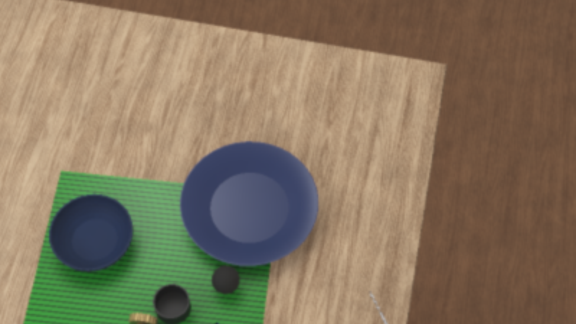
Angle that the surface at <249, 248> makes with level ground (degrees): 22
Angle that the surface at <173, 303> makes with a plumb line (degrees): 90
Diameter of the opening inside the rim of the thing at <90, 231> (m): 0.11
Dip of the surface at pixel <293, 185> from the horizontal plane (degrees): 24
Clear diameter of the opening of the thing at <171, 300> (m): 0.05
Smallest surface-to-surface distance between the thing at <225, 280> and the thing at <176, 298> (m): 0.04
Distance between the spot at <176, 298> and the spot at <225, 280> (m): 0.08
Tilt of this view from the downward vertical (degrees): 29
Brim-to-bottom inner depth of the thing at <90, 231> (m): 0.03
